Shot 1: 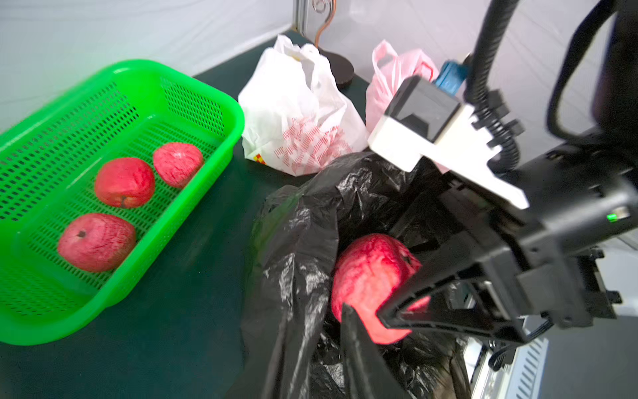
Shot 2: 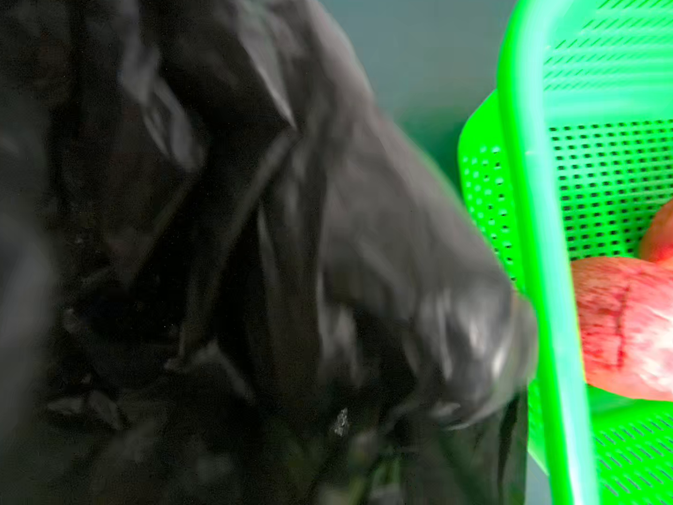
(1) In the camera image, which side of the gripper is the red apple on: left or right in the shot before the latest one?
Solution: left
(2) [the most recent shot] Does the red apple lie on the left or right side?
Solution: right
